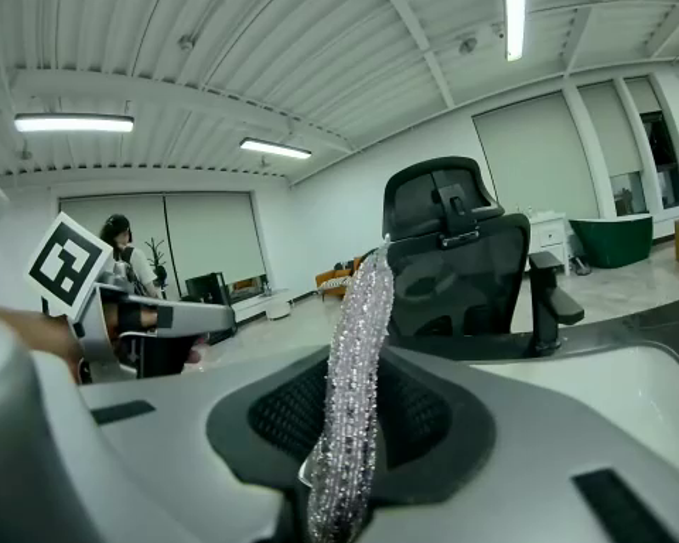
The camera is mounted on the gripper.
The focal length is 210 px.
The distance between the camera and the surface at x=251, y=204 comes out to 4.3 m.
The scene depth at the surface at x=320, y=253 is 4.7 m.
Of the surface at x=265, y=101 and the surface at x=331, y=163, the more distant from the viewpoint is the surface at x=331, y=163.
